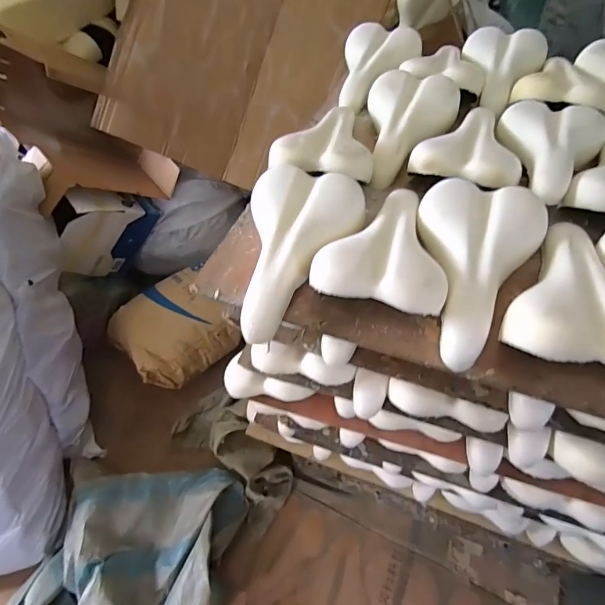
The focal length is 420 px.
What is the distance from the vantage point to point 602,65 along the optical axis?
0.775 m

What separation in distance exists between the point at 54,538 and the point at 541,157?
1408 mm

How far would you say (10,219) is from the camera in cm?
112.5

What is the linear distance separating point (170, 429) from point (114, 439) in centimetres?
21.3

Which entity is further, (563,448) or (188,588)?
(188,588)

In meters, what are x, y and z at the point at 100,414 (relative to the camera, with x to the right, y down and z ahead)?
(-0.704, 0.392, 1.473)

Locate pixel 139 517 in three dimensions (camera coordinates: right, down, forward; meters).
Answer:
(-0.438, 0.579, 1.132)

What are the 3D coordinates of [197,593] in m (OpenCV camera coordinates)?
(-0.247, 0.683, 0.983)

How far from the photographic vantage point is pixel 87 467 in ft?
3.916

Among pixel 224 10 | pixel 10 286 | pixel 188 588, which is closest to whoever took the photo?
pixel 188 588

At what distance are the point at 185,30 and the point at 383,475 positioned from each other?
144.5 centimetres

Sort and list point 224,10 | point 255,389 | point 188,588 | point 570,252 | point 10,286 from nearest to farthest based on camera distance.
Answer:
point 570,252
point 255,389
point 188,588
point 10,286
point 224,10

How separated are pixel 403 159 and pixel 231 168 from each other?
3.198ft

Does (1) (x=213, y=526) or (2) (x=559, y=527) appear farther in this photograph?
(1) (x=213, y=526)

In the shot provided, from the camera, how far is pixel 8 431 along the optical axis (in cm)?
101.0

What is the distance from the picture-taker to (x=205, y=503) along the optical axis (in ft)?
3.716

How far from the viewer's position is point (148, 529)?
44.50 inches

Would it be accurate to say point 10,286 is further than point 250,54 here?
No

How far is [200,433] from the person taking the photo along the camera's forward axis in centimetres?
138.3

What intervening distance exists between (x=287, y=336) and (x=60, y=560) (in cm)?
95.1

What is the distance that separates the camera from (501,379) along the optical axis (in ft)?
1.544

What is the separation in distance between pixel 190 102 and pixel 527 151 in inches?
45.65

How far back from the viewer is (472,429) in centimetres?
56.6
